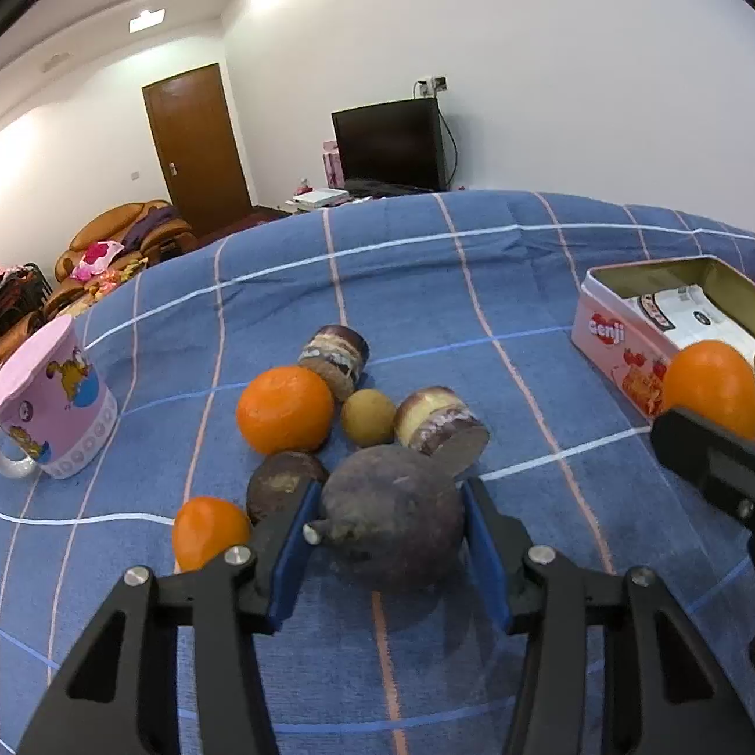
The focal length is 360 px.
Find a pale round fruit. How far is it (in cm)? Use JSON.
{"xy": [369, 412], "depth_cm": 15.7}
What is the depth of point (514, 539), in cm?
8.4
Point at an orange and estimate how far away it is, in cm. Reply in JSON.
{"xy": [285, 410], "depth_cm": 15.3}
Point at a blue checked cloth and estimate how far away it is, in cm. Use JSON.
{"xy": [459, 289], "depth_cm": 23.6}
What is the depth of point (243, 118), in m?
2.711
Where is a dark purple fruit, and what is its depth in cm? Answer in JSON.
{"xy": [392, 522], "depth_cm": 9.3}
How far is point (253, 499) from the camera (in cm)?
13.1
